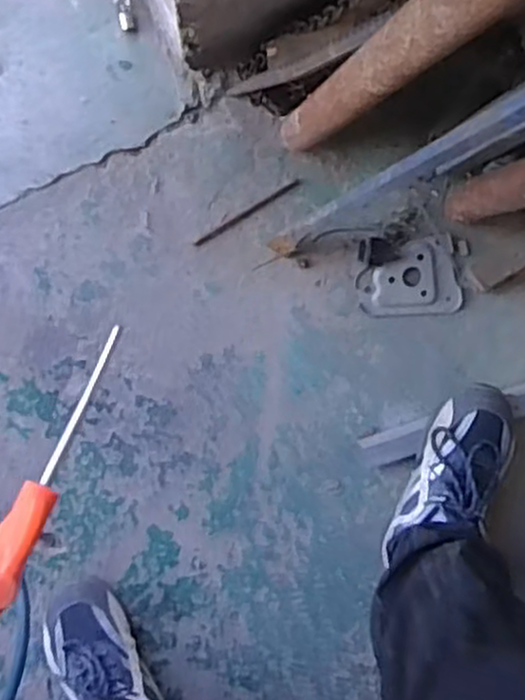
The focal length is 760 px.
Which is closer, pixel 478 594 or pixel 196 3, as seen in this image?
pixel 196 3

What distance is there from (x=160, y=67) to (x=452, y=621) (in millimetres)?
657

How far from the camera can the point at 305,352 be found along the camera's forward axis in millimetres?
944

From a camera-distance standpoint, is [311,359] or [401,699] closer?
[401,699]

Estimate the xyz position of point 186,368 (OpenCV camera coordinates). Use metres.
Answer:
(-0.094, 0.023, 0.936)

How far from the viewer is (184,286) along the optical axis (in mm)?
912

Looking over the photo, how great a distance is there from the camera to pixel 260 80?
0.80 m

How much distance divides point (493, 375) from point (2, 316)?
0.61 m

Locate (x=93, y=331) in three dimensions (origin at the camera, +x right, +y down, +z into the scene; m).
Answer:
(-0.205, -0.022, 0.913)

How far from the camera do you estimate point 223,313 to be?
924 mm

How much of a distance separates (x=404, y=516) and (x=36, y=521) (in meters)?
0.60

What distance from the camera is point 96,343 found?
0.92 meters

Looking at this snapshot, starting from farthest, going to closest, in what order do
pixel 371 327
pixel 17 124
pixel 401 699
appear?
pixel 371 327 → pixel 17 124 → pixel 401 699

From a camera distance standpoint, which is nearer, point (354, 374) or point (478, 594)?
point (478, 594)

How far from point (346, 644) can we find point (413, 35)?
0.79 metres

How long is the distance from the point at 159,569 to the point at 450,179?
0.61m

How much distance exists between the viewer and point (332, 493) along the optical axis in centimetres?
98.3

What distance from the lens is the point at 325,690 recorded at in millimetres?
1028

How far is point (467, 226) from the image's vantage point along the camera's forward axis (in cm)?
92.9

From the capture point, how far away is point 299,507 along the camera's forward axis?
0.98 metres

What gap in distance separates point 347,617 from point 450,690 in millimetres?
396

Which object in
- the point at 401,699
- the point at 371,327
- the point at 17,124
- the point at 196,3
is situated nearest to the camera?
the point at 196,3

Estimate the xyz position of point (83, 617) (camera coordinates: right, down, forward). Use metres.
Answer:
(-0.220, 0.326, 0.938)
